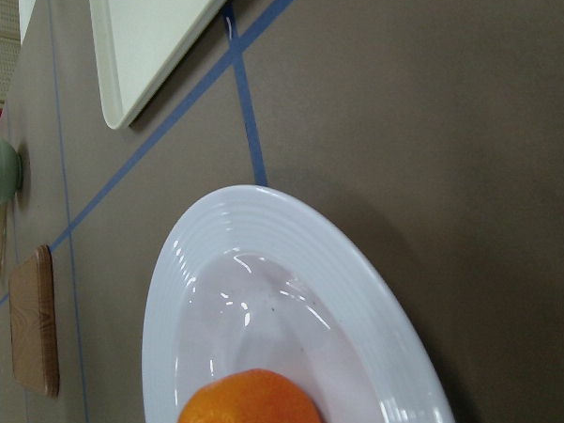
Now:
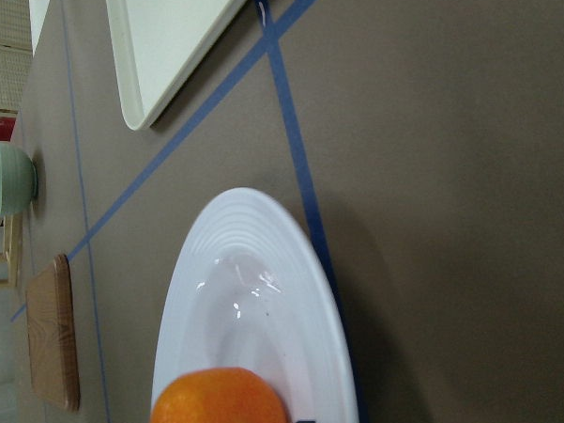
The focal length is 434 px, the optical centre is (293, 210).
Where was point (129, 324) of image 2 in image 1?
[107, 313]
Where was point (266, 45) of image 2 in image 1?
[231, 57]
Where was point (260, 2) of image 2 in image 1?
[227, 17]
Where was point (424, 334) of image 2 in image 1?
hidden
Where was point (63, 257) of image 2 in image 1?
[45, 247]
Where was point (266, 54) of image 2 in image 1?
[231, 66]
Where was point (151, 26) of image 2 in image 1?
[131, 31]
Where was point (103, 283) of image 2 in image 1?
[83, 273]
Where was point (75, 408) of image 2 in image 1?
[54, 394]
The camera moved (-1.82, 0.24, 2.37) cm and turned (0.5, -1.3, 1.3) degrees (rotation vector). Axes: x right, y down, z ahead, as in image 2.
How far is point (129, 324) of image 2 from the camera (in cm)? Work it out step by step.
Same point in image 1: (107, 313)
Lens distortion: small
With the camera's turn undone = (107, 313) rotated by (-0.5, 1.3, -1.3) degrees = (121, 320)
Parallax in x = 121 − 129 = -8 px, too small to triangulate
Estimated depth ≈ 42.9 cm
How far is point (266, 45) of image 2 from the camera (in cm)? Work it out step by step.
Same point in image 1: (231, 57)
Lens distortion: small
With the camera's turn undone = (231, 57) rotated by (-0.5, 1.3, -1.3) degrees = (238, 63)
Parallax in x = 238 − 266 = -28 px
Pixels from centre = 238 − 293 = -55 px
Depth = (focal length × move right − pixels from centre × move ahead) ÷ parallax = (434 × (-1.82) − (-55) × 2.37) ÷ (-28) = (-789.88 − (-130.35)) ÷ (-28) = -659.53 ÷ (-28) = 23.6 cm
